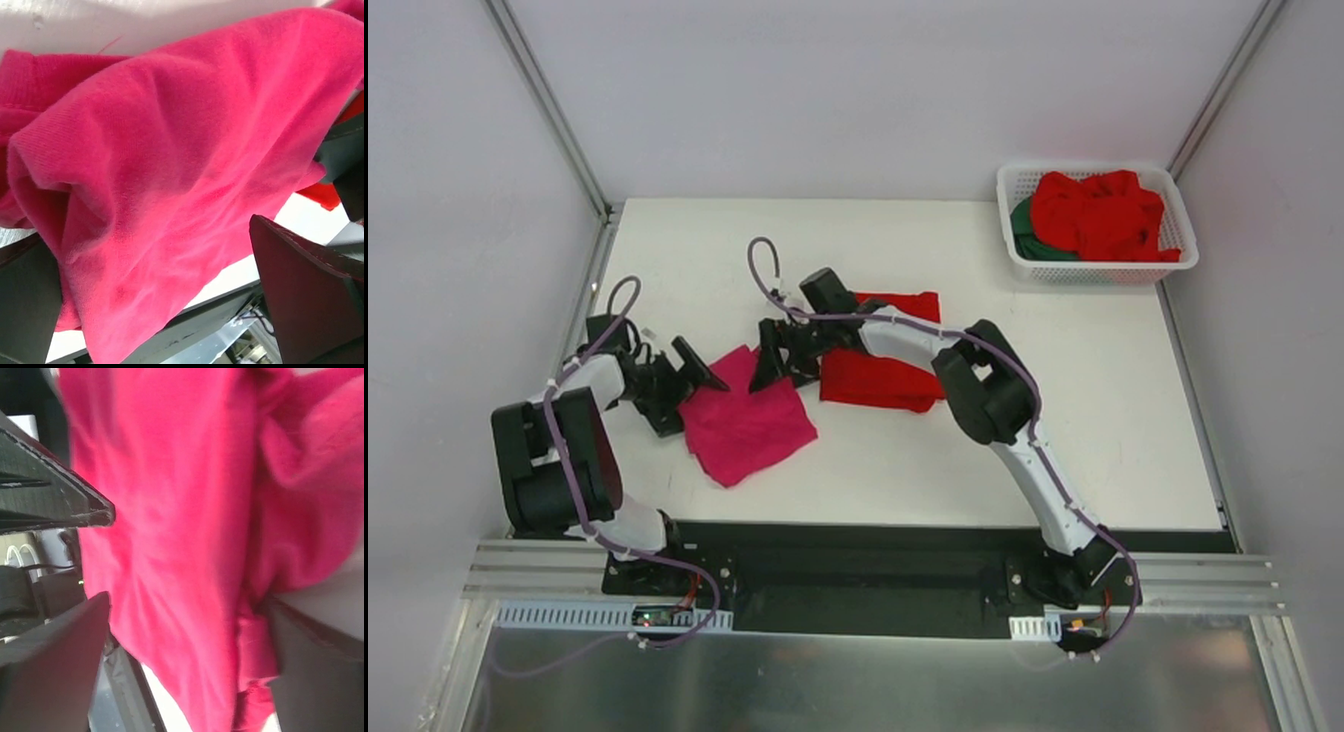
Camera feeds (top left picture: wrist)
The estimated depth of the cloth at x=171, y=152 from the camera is 4.1 inches.
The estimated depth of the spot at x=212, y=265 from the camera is 9.5 inches.
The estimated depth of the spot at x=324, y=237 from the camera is 28.7 inches.
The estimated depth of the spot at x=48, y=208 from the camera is 3.6 inches.
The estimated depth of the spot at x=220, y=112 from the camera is 4.1 inches.
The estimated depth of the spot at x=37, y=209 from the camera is 3.5 inches.
